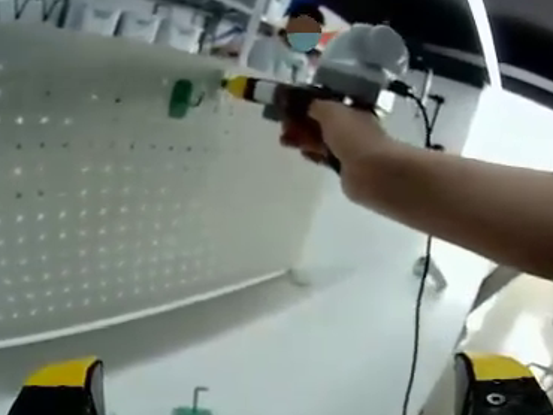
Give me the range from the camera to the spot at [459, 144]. It's 4.592 m away.
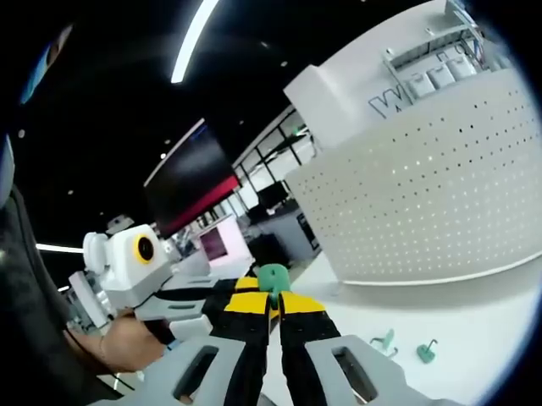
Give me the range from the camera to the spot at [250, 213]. It's 3.153 m away.
